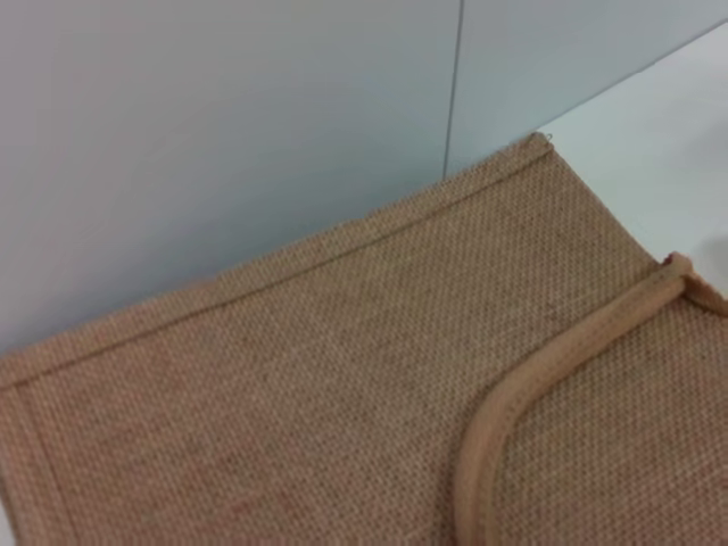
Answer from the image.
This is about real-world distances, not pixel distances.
distance from the spot at (428, 311) to the spot at (589, 403): 0.065 meters
depth of the spot at (428, 311): 0.261 meters
camera depth of the spot at (589, 403): 0.243 meters
the spot at (585, 375) ↔ the spot at (350, 407) distance: 0.085 meters
